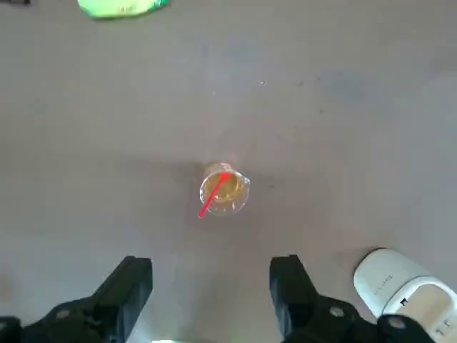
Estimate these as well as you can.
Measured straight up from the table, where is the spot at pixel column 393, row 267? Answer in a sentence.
It's 7.4 cm up.
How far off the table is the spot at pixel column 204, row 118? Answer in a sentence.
It's 0.0 cm up.
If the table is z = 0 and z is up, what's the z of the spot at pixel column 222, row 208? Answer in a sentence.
Its height is 5.2 cm.
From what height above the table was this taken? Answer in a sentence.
The camera is at 52.1 cm.
